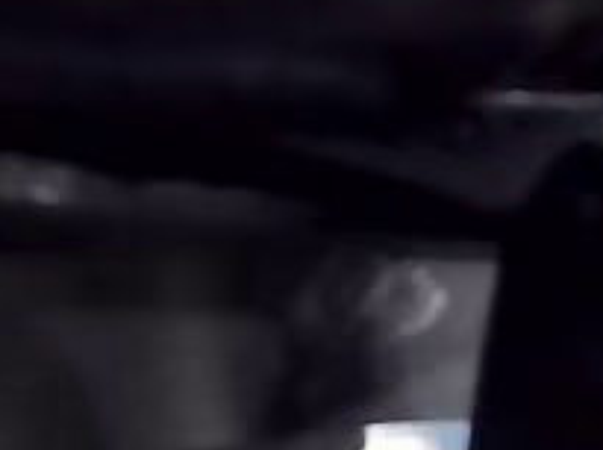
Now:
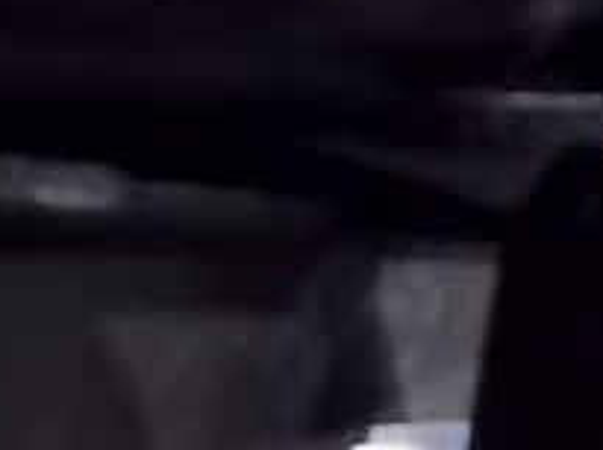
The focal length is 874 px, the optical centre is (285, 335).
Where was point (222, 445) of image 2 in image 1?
moved
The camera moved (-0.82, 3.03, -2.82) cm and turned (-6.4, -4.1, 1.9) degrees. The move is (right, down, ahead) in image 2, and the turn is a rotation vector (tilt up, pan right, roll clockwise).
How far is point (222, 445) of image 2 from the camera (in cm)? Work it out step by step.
Same point in image 1: it moved, so can't triangulate
Depth by eye ~ 9.2 cm
